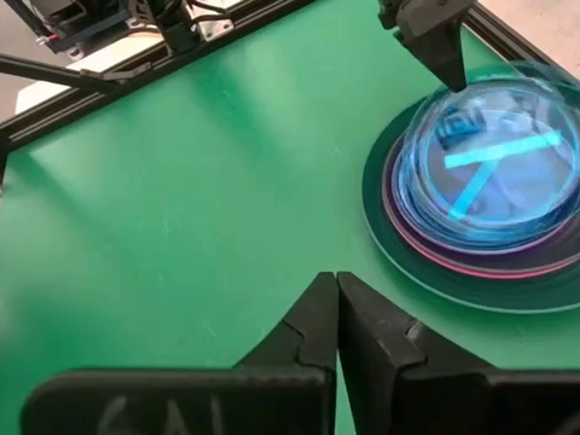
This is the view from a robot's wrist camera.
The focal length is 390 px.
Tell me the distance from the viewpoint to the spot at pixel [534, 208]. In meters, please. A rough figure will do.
0.33
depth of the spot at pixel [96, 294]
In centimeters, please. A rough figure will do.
46
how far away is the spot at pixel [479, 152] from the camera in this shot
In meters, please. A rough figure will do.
0.38
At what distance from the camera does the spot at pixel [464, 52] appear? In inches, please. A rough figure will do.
19
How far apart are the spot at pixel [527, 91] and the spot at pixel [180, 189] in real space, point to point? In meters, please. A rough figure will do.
0.41
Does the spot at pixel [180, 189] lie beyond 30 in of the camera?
no
